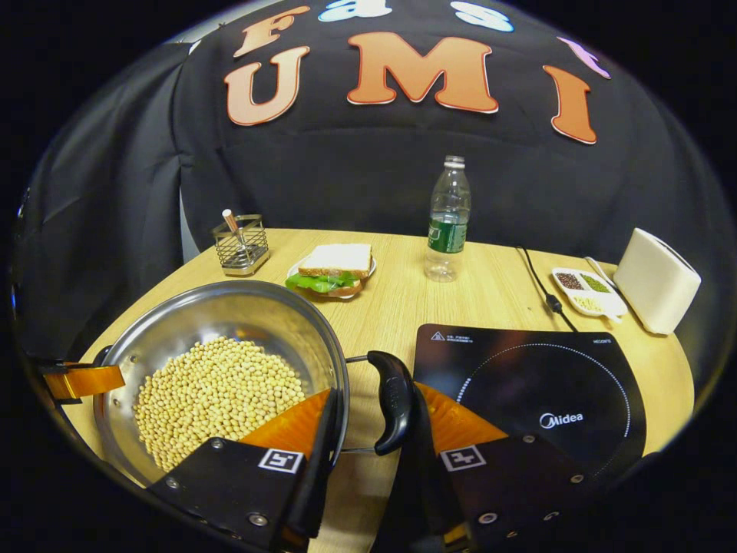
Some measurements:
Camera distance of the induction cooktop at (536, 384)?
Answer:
162 millimetres
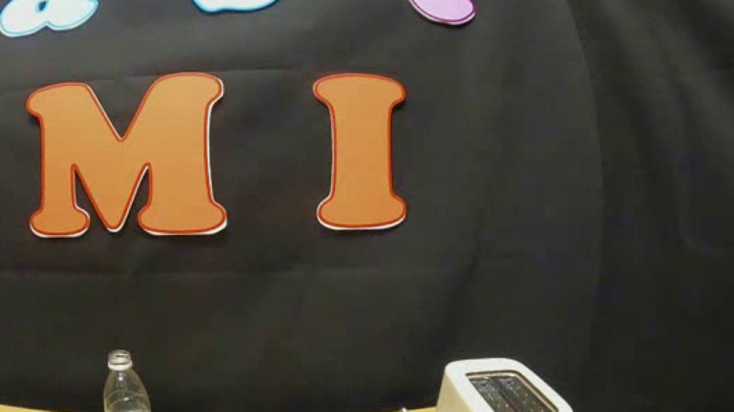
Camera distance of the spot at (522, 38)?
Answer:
862 millimetres
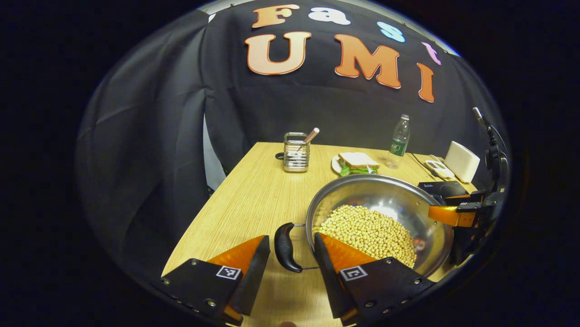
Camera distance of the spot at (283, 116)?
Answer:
673 millimetres
